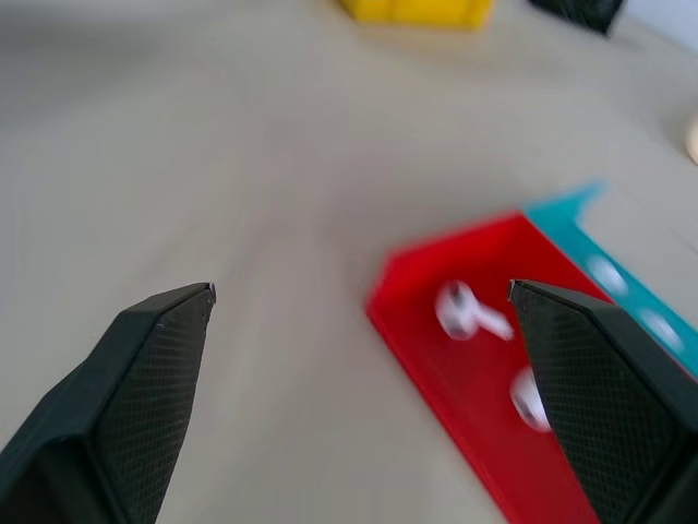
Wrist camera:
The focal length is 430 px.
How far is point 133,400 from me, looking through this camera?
0.064m

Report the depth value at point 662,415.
0.058m

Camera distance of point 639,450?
0.063m

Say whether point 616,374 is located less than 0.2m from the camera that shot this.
Yep

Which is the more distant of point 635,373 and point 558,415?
Point 558,415

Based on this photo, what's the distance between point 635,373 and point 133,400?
0.073m

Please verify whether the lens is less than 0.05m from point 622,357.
Nope

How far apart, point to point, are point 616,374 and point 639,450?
0.011m

